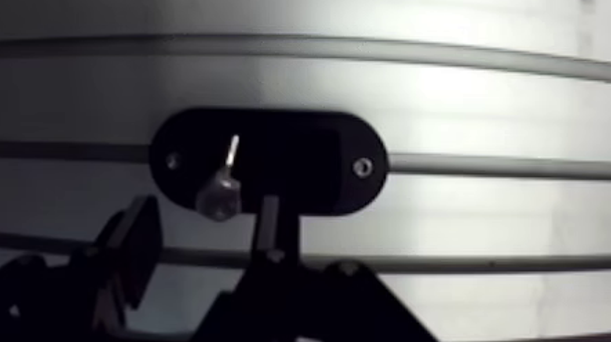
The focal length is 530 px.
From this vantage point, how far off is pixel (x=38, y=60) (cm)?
It's roughly 22.4 centimeters from the lens.

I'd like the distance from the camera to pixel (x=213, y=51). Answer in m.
0.228 meters or so.

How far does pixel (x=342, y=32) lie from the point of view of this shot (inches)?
Maybe 8.7 inches.

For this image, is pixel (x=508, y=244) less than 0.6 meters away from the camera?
Yes

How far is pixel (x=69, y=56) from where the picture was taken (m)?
Around 0.224 meters.

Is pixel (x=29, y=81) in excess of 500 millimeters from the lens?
No

